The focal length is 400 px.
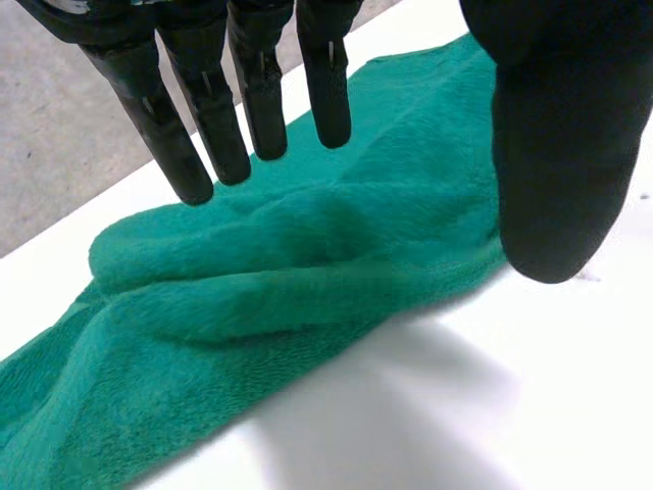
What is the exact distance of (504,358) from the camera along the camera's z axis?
0.246m

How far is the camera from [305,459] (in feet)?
0.788

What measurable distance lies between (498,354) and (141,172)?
613mm

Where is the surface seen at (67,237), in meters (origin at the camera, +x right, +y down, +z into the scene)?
(-0.370, -0.016, 0.566)

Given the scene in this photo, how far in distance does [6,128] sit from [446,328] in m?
0.655

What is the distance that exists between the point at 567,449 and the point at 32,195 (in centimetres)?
72.4

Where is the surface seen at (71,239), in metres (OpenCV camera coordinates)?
(-0.356, -0.013, 0.553)

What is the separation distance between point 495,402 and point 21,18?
0.727m

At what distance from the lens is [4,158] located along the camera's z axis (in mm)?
575

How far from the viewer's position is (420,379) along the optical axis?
0.253 metres

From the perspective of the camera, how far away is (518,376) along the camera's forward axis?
237 mm

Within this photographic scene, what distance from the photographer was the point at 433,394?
9.65 inches

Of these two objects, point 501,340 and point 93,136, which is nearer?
point 501,340

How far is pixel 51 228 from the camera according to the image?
2.023 feet

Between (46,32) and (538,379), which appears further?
(46,32)

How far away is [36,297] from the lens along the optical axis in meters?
0.460

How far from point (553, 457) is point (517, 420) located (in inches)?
0.92

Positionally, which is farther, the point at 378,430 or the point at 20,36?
the point at 20,36

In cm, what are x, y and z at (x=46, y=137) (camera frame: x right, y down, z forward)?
(-42.2, -16.7, 59.5)

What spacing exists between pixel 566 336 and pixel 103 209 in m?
0.605

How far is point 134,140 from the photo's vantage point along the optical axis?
661 millimetres
